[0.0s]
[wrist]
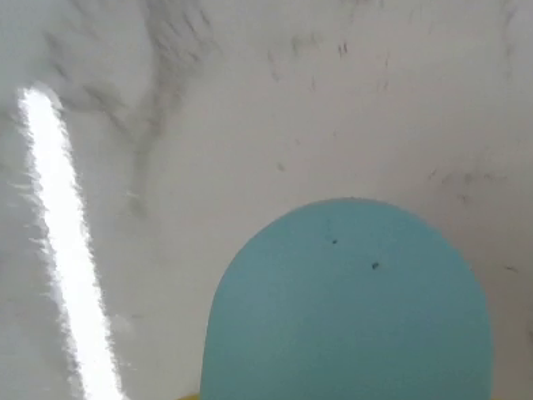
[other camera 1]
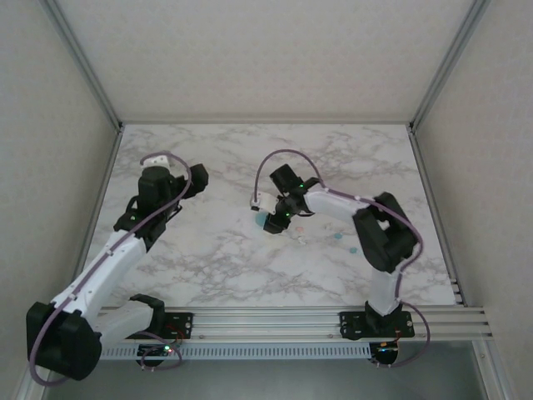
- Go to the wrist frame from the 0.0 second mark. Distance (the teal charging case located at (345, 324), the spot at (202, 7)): 102 mm
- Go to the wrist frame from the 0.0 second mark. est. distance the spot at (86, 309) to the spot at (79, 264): 11 mm
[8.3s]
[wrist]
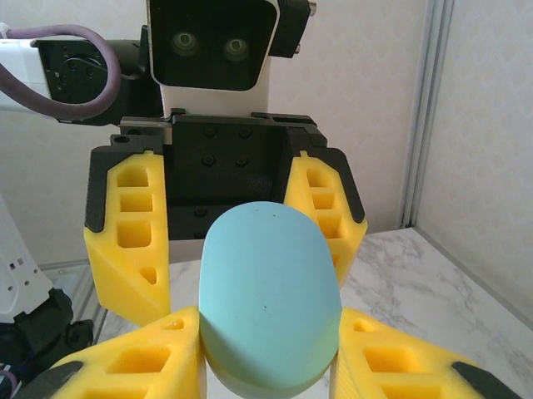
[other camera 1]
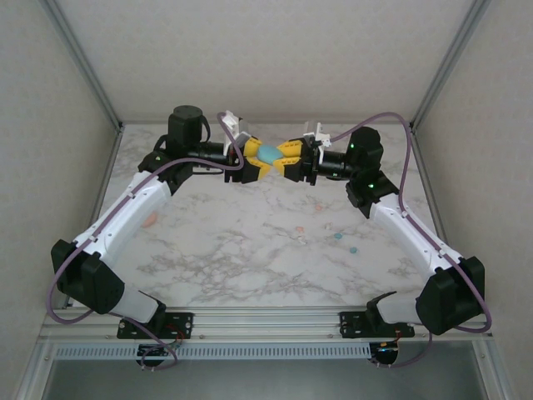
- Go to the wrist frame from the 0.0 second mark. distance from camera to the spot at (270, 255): 74 mm
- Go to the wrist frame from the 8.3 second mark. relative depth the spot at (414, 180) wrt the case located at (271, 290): 726 mm
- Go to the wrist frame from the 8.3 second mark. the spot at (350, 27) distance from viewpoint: 655 mm
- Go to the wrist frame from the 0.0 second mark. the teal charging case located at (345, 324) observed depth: 68 mm
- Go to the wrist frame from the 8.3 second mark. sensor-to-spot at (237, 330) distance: 83 mm
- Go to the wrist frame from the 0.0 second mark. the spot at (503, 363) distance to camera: 120 mm
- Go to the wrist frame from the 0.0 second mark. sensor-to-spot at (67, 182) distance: 143 mm
